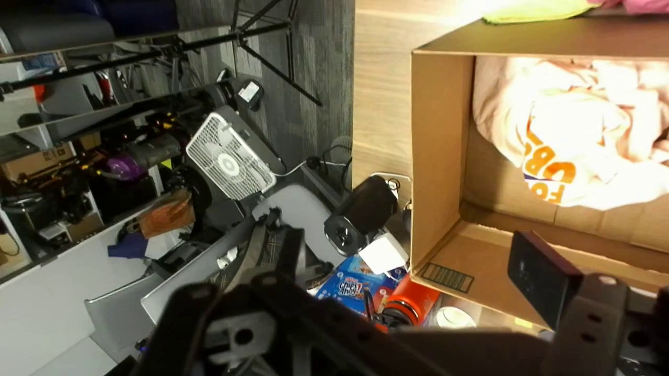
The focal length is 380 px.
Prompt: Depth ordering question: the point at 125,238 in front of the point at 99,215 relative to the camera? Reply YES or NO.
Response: NO

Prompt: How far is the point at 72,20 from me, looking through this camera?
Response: 5.5 ft

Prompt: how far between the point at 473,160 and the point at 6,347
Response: 12.0 ft

